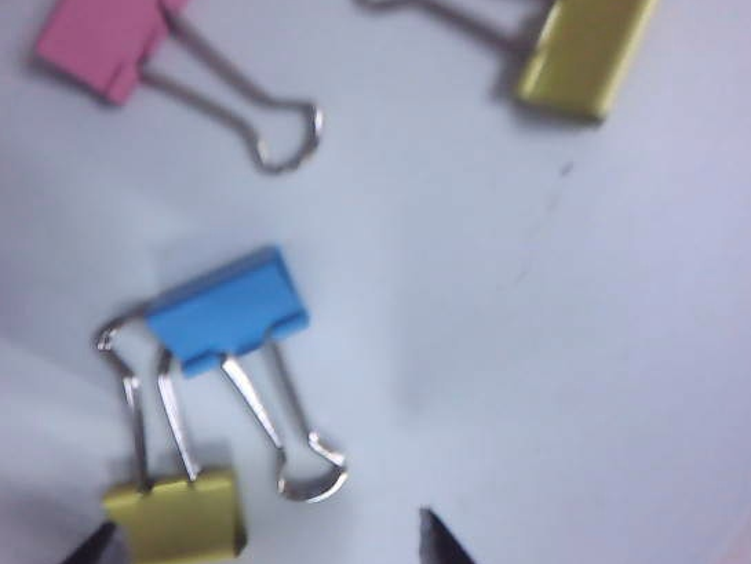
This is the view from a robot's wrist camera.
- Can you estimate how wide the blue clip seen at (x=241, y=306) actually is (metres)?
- Probably around 0.016 m.
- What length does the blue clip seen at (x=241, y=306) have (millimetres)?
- About 26 mm, I think.
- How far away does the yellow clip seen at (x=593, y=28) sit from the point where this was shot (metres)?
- Around 0.100 m.
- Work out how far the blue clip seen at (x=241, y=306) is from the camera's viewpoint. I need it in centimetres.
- I'd estimate 11.1 cm.
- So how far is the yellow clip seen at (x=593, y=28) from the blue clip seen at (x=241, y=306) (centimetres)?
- Somewhere around 7.4 cm.
